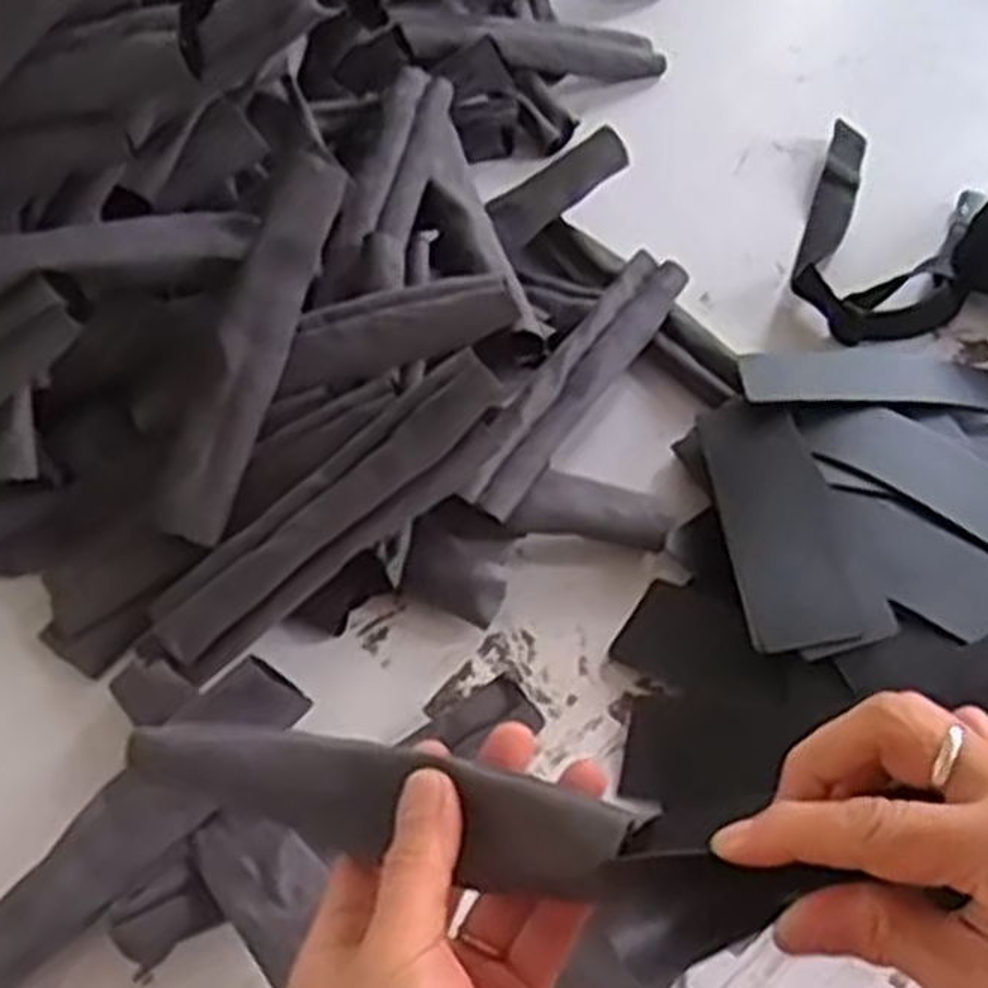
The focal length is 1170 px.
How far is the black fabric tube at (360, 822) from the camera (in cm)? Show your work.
Endpoints: (130, 734), (610, 862)
Physical size ≈ 16.1 cm
Size in pixels = √((610 − 130)² + (862 − 734)²) = 497 px
Depth = focal length × physical size / size in pixels = 1170 × 16.1 / 497 = 37.9 cm
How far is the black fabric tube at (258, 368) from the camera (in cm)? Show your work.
Endpoints: (319, 156), (175, 534)
Physical size ≈ 18.8 cm
Size in pixels = √((319 − 175)² + (534 − 156)²) = 404 px
Depth = focal length × physical size / size in pixels = 1170 × 18.8 / 404 = 54.4 cm
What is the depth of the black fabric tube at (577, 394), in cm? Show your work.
Endpoints: (672, 261), (475, 508)
Physical size ≈ 16.1 cm
Size in pixels = √((672 − 475)² + (508 − 261)²) = 316 px
Depth = focal length × physical size / size in pixels = 1170 × 16.1 / 316 = 59.6 cm
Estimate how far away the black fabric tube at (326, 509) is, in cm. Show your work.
Endpoints: (160, 644), (492, 371)
Physical size ≈ 19.3 cm
Size in pixels = √((492 − 160)² + (644 − 371)²) = 430 px
Depth = focal length × physical size / size in pixels = 1170 × 19.3 / 430 = 52.5 cm
